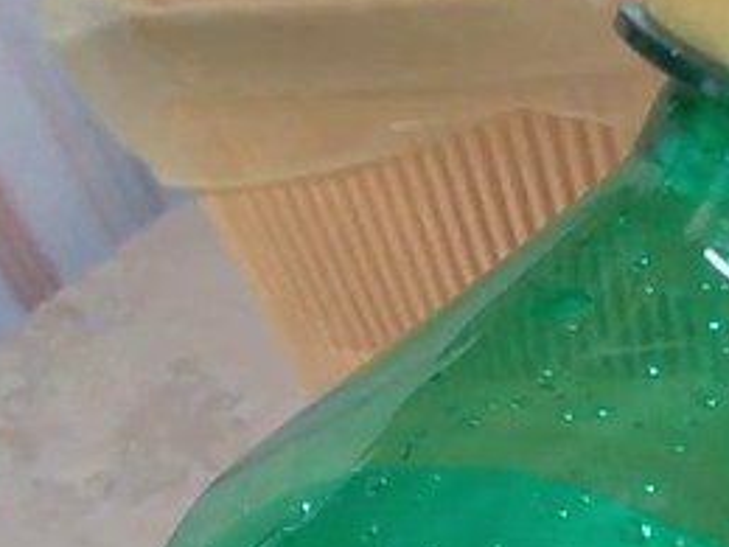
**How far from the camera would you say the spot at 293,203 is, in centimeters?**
29.7 centimeters or so.

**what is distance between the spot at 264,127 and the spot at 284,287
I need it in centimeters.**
It's about 7.0 centimeters.

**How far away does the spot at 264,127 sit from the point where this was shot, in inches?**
Approximately 10.7 inches.

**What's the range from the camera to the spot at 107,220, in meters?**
Approximately 0.908 meters.

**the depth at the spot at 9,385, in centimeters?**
73.2 centimeters from the camera.

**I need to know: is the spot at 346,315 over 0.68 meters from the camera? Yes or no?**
no

